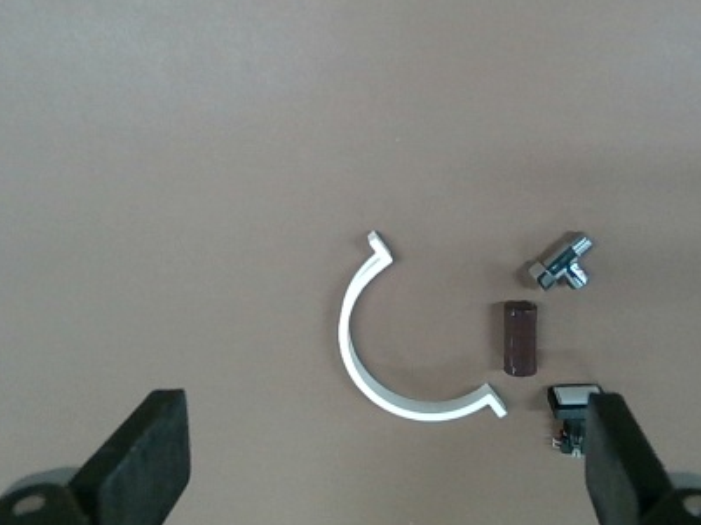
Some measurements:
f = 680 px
What is the remaining forward travel for the fingers to reach the metal pipe fitting at (x=564, y=264)?
[A] 24.8 cm
[B] 42.0 cm
[C] 71.3 cm
B
Test item: indicate whether the metal pipe fitting at (x=564, y=264) is located left or right of the gripper.
[A] left
[B] right
B
